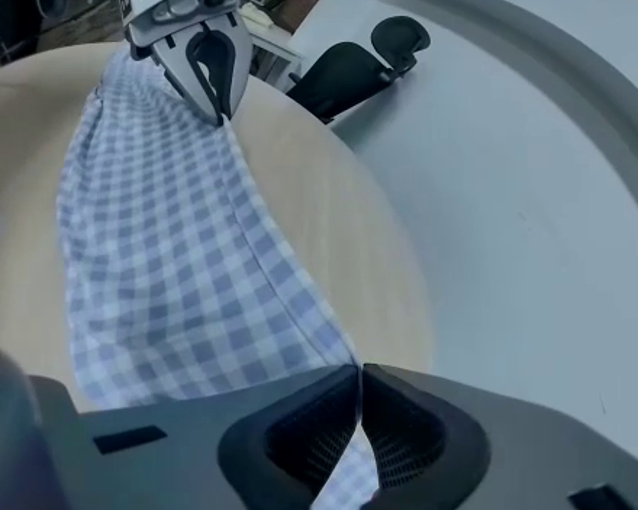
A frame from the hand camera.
Please report the distance between the lens and the point at (480, 261). Measure in mm. -> It's 580 millimeters away.
How far does the point at (351, 270) lie from the point of view of this shot in mm? -> Roughly 329 millimeters.
Between the point at (521, 202) and the point at (382, 420), which is further from where the shot was taken? -> That would be the point at (521, 202).
